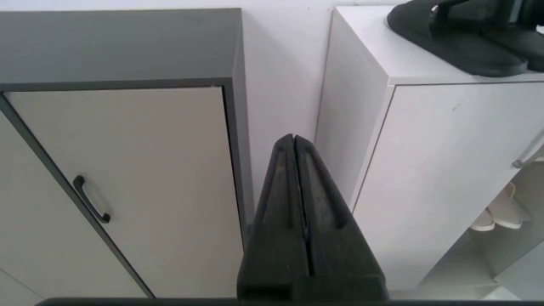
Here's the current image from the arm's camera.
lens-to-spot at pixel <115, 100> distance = 13.4 inches.
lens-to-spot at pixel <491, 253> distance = 35.8 inches.
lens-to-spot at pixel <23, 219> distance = 20.7 inches.
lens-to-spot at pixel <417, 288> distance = 34.9 inches.
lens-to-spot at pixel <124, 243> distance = 22.9 inches.
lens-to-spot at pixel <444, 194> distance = 19.4 inches.
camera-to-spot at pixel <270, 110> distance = 30.0 inches.
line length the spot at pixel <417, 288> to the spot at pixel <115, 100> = 39.2 inches.
